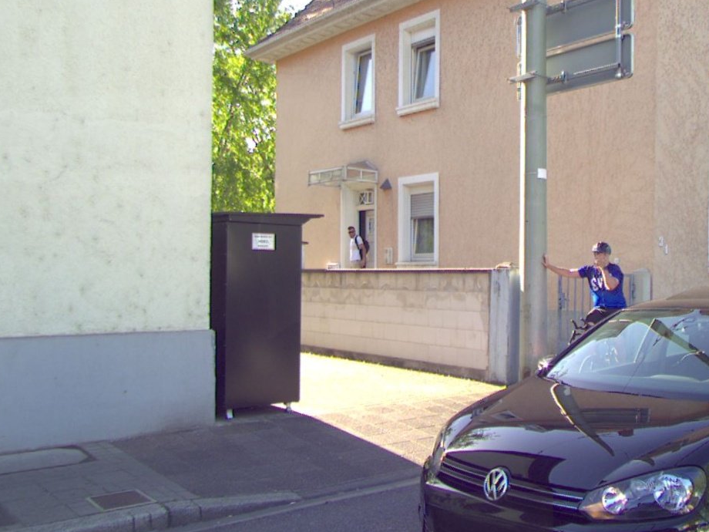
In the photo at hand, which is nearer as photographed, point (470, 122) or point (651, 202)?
point (651, 202)

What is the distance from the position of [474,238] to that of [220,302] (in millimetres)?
8352

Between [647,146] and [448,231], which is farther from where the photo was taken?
[448,231]

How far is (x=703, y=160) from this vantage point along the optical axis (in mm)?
12713

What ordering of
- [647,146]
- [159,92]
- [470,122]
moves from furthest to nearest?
[470,122] > [647,146] > [159,92]

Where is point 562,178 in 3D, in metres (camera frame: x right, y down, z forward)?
(3.67, -1.49, 13.35)

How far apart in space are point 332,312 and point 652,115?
6.06m

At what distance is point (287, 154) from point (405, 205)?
16.8ft

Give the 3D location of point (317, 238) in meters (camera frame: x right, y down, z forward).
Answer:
(-0.92, -0.66, 19.59)

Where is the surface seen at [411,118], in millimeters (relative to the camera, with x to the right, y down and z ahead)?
(1267, -3080, 16610)

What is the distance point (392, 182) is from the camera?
17085 mm

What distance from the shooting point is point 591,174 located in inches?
506

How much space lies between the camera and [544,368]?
4558 millimetres

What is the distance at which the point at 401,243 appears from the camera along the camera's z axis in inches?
666

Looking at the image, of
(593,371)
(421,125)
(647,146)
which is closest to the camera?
(593,371)

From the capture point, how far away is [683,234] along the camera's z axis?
1235 centimetres

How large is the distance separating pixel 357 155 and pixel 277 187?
364cm

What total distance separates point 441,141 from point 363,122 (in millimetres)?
2781

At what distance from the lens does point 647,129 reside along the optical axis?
39.3 feet

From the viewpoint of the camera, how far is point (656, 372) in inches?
203

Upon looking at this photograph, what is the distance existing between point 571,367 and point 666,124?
8.67m

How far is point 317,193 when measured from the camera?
1958cm

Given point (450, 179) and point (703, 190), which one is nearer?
point (703, 190)
